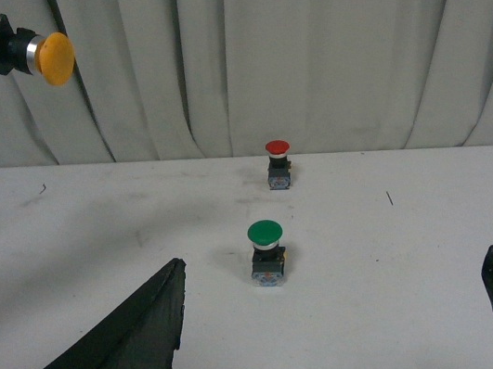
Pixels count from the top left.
Q1. Toward which side edge of the image should the green-capped button be moved to line up with the gripper?
A1. Right

Q2. Imagine someone sliding the yellow cap at pixel (55, 54) over to the green-capped button. Right or left, in the image?
A2. Right

Q3. The green-capped button remains still. In the picture, must the yellow cap at pixel (55, 54) travel down or up to get to it?
A3. Down

